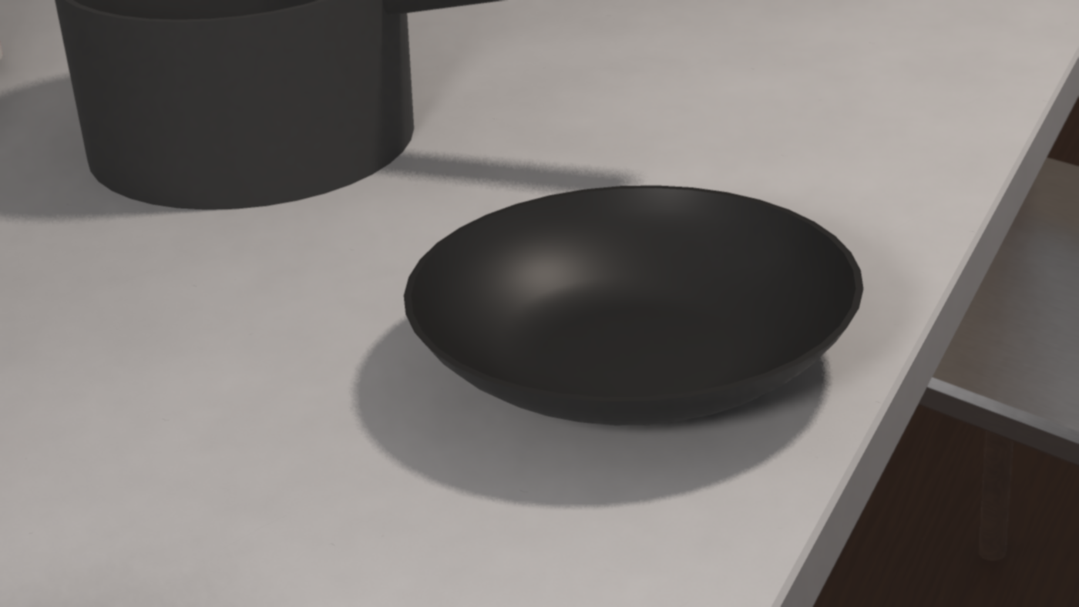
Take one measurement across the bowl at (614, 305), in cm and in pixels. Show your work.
Real size ≈ 17.5 cm
Edges: (405, 310), (860, 300)
Apparent size = √((860 − 405)² + (310 − 300)²) = 455 px
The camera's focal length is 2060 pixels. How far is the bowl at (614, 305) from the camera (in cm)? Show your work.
Depth = focal length × real size / apparent size = 2060 × 17.5 / 455 = 79.2 cm
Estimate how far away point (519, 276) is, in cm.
86.4
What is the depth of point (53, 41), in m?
1.184
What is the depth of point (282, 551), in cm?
72.3
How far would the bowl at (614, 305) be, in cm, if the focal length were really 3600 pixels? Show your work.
Depth = focal length × real size / apparent size = 3600 × 17.5 / 455 = 138.5 cm
